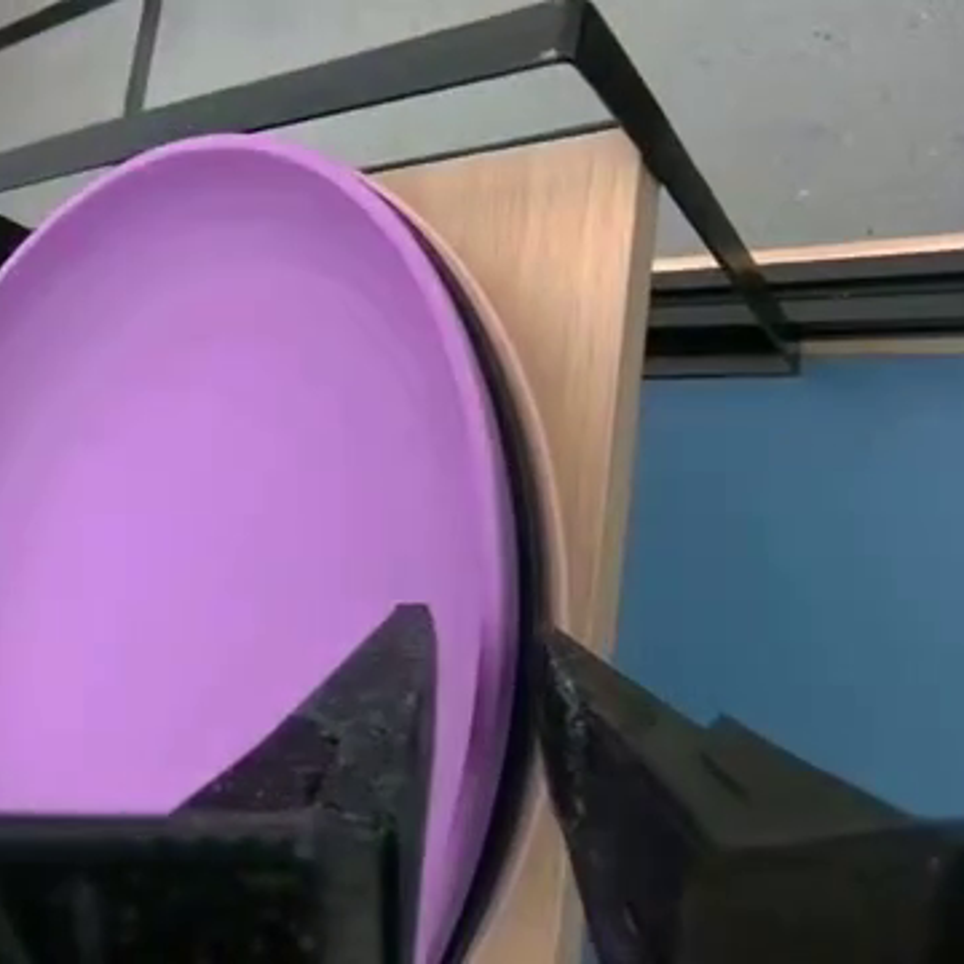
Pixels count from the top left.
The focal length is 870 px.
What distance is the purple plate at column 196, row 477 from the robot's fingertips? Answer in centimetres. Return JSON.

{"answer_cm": 10.1}

